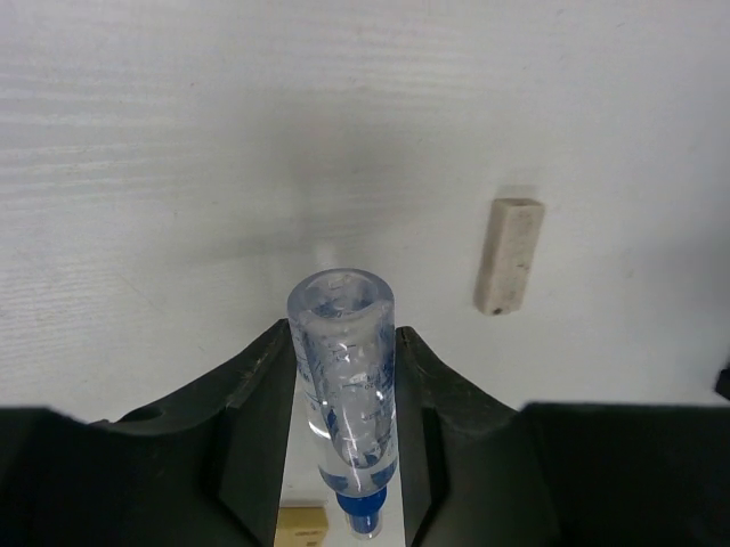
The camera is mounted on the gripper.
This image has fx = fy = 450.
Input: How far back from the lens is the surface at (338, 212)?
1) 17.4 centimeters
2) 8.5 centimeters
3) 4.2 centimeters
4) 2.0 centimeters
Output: 1)
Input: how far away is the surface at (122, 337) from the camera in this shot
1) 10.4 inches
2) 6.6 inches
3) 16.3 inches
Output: 2)
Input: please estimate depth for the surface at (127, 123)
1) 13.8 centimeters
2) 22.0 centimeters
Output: 1)
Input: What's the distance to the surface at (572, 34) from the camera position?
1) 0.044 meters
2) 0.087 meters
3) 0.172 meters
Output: 3)
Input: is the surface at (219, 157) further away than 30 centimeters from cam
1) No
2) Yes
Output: 1)
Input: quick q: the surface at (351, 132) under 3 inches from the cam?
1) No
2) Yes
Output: 1)
